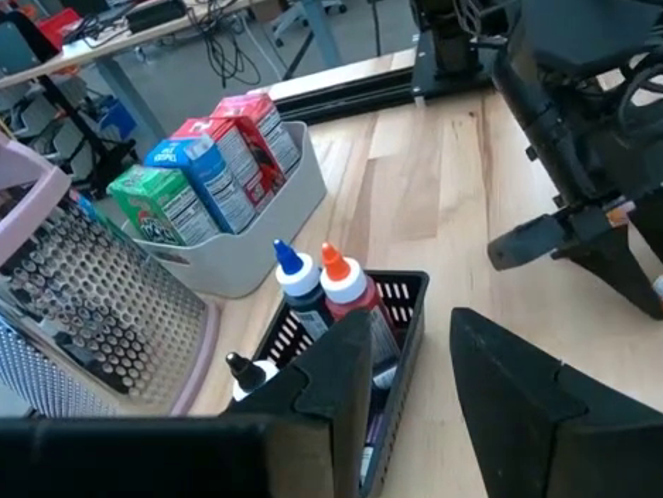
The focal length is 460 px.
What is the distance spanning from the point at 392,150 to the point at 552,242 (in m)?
0.320

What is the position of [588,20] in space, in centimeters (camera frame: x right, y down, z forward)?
(12.7, -11.3, 21.4)

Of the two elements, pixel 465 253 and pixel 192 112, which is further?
pixel 192 112

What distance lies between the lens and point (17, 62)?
92.37 inches

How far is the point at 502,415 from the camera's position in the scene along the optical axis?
0.071m

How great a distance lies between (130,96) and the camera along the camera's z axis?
2.800 meters

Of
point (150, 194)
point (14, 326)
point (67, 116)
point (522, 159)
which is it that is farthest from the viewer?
point (67, 116)

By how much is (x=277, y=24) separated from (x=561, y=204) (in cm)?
375.1

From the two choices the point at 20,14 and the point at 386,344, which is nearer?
the point at 386,344

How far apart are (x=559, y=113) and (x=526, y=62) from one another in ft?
0.159

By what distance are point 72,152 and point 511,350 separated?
3249 mm

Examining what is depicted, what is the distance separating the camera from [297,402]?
0.207ft

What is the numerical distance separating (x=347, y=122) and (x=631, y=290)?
0.458 m

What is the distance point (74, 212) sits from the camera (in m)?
0.344

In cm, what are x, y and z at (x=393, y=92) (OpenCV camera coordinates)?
(8.7, -21.7, 63.0)

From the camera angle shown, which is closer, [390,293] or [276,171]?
[390,293]

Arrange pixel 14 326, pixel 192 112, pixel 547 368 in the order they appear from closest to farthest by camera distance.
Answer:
pixel 547 368 < pixel 14 326 < pixel 192 112

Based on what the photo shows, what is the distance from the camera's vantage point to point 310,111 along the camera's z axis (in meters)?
0.679

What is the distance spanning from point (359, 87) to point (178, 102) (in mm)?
3179

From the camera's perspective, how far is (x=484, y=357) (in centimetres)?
7.8

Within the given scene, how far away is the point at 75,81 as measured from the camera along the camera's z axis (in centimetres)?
294.7

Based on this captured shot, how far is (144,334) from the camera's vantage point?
0.380 metres

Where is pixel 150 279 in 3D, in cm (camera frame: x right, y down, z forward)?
(-15.2, 2.6, 40.1)
